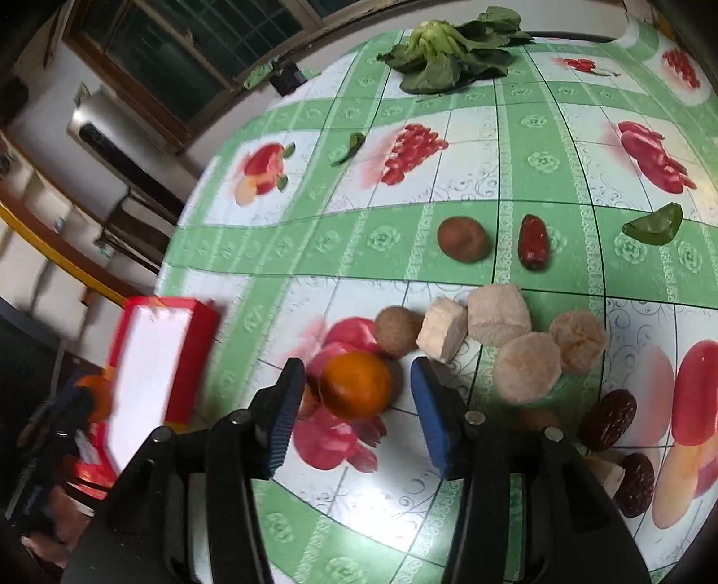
point (271, 331) distance from lens = 19.1 cm
estimated depth of point (477, 117) = 18.9 cm
point (491, 290) observed depth = 10.2 cm
farther object (point (175, 199) | point (326, 202)) = point (175, 199)
point (279, 197) observed depth = 28.2 cm
point (440, 103) camera range = 22.9 cm
